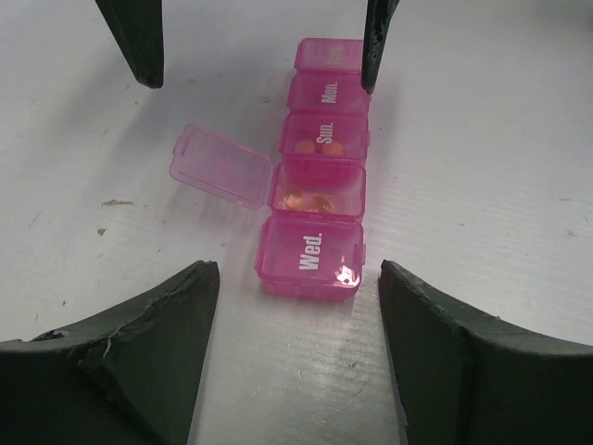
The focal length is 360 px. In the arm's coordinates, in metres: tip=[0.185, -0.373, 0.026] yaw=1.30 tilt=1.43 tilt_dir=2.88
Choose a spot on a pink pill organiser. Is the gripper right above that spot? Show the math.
Pink pill organiser: at (311, 254)
Spot straight below the gripper: (297, 270)
Gap right in the image ≈ 0.006 m
Gap up in the image ≈ 0.000 m
Image right, in the arm's axes = (cos(yaw), sin(yaw)) = (cos(1.30), sin(1.30)) = (0.267, 0.964)
Image up, in the arm's axes = (-sin(yaw), cos(yaw)) = (-0.964, 0.267)
Move = gap right × image right + gap up × image up = 0.006 × (0.267, 0.964) + 0.000 × (-0.964, 0.267) = (0.002, 0.006) m
New position = tip + move = (0.185, -0.373) + (0.002, 0.006) = (0.187, -0.367) m
Length of the move = √(0.002² + 0.006²) = 0.006 m
Lined up (within 0.02 m)? 0.006 < 0.02, so yes
